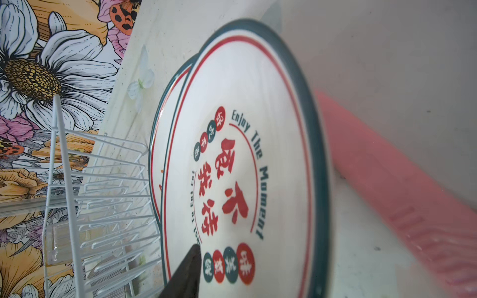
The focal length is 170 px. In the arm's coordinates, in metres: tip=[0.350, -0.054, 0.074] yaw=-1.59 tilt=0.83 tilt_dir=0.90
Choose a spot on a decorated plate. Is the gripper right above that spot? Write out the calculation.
Decorated plate: pixel (246, 197)
Going straight down, the gripper lands at: (236, 249)
Gap right in the picture ≈ 0.000 m
Gap up in the picture ≈ 0.028 m
Picture right, in the arm's axes = (cos(yaw), sin(yaw)) = (cos(-1.59), sin(-1.59)) = (-0.019, -1.000)
Picture up, in the arm's axes = (-sin(yaw), cos(yaw)) = (1.000, -0.019)
Move = gap right × picture right + gap up × picture up = 0.000 × (-0.019, -1.000) + 0.028 × (1.000, -0.019) = (0.028, -0.001) m
Goal = tip + move = (0.350, -0.054) + (0.028, -0.001) = (0.378, -0.055) m
Length of the move = √(0.028² + (-0.001)²) = 0.028 m
Lined up (within 0.02 m)? 0.028 ≥ 0.02, so no
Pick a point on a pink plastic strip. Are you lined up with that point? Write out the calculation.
Pink plastic strip: pixel (413, 213)
Going straight down, the gripper lands at: (236, 249)
Gap right in the picture ≈ 0.076 m
Gap up in the picture ≈ 0.024 m
Picture right, in the arm's axes = (cos(yaw), sin(yaw)) = (cos(-1.59), sin(-1.59)) = (-0.019, -1.000)
Picture up, in the arm's axes = (-sin(yaw), cos(yaw)) = (1.000, -0.019)
Move = gap right × picture right + gap up × picture up = 0.076 × (-0.019, -1.000) + 0.024 × (1.000, -0.019) = (0.023, -0.076) m
Goal = tip + move = (0.350, -0.054) + (0.023, -0.076) = (0.373, -0.130) m
Length of the move = √(0.023² + (-0.076)²) = 0.079 m
Lined up (within 0.02 m)? 0.079 ≥ 0.02, so no
